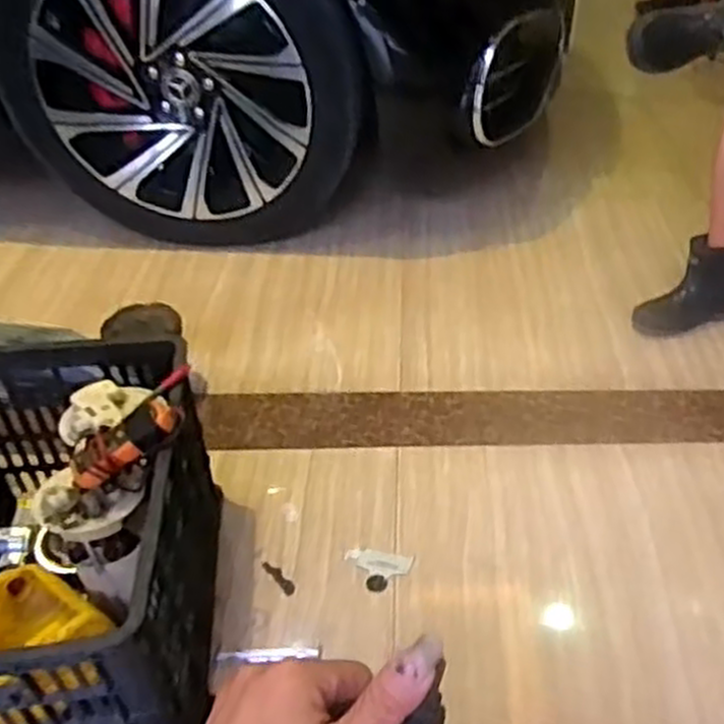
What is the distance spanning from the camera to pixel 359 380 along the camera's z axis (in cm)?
150.3

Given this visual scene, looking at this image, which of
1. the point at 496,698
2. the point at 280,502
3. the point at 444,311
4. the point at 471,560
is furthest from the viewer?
the point at 444,311

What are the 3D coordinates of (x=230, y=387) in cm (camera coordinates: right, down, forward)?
(-21.8, 5.6, 150.9)

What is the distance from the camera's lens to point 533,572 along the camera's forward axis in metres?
1.088

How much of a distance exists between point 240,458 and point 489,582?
0.471 metres

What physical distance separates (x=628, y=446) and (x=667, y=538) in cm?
20.3

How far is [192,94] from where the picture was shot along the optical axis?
5.790 feet

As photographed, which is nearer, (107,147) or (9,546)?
(9,546)

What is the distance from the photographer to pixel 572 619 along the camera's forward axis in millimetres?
1007

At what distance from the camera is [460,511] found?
3.932 ft

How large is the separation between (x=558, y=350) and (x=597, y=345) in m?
0.075

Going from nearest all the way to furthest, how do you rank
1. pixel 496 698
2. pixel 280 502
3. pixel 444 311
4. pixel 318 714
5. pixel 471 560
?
pixel 318 714
pixel 496 698
pixel 471 560
pixel 280 502
pixel 444 311

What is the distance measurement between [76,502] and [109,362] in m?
0.252

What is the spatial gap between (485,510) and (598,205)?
1069 mm

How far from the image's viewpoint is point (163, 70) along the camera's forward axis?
173.5cm

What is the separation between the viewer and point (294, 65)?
1.690 meters

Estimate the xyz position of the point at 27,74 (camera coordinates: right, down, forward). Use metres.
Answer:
(-0.610, -0.533, 1.776)

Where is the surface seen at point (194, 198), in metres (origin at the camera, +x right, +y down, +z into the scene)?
(-0.334, -0.335, 1.882)

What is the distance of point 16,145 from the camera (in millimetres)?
1939

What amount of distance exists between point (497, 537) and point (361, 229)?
1.009 meters

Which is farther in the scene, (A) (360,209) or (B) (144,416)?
(A) (360,209)

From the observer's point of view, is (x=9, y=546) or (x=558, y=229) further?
(x=558, y=229)

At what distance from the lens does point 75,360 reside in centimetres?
118.1
